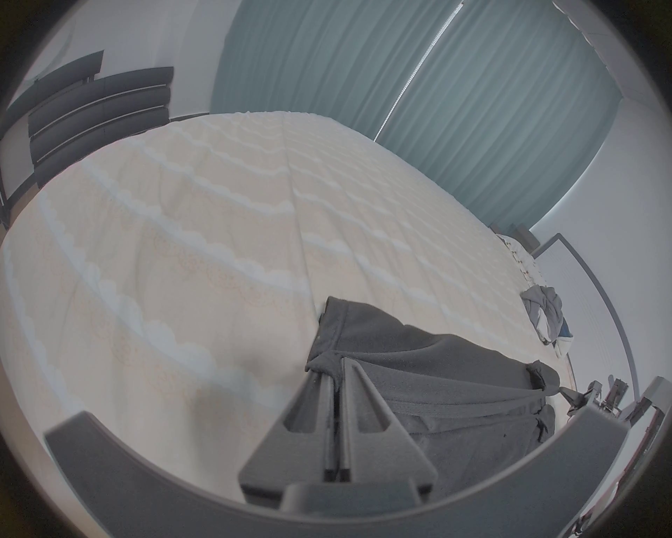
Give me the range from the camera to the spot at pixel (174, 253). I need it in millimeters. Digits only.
114
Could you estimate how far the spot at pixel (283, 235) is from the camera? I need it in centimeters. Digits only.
17.1
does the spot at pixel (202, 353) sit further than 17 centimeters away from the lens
No.
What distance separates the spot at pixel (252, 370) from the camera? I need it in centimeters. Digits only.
9.6
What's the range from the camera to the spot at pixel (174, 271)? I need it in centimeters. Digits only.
10.6
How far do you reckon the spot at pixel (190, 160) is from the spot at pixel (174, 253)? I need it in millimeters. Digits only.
165
